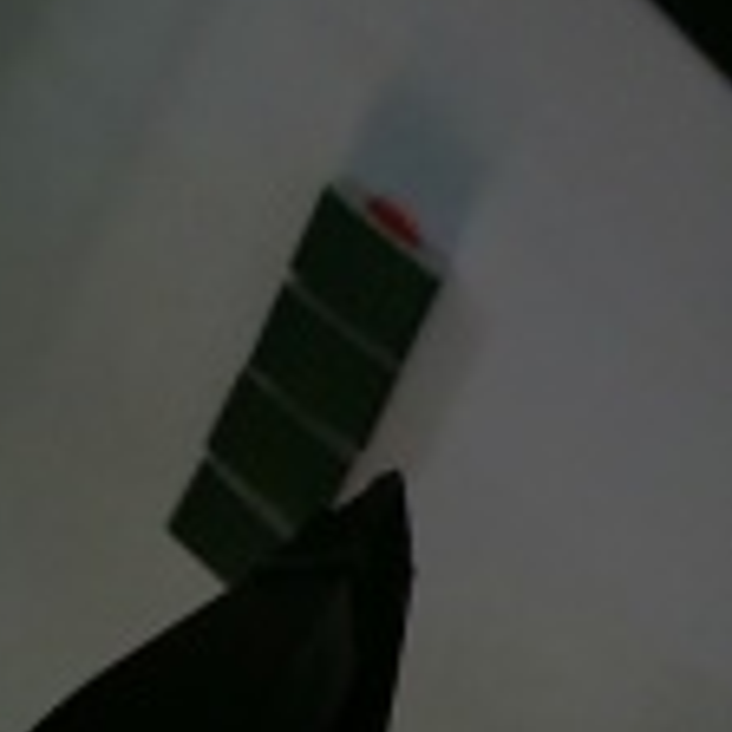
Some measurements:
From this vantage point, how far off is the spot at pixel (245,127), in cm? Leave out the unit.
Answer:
30.4
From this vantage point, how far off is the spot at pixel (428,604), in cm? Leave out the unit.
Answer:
31.2
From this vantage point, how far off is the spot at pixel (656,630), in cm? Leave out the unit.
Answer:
30.3
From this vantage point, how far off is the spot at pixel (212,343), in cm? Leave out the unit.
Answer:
31.3
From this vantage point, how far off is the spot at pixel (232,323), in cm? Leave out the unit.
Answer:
31.1
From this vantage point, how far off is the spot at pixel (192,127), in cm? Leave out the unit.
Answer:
30.6
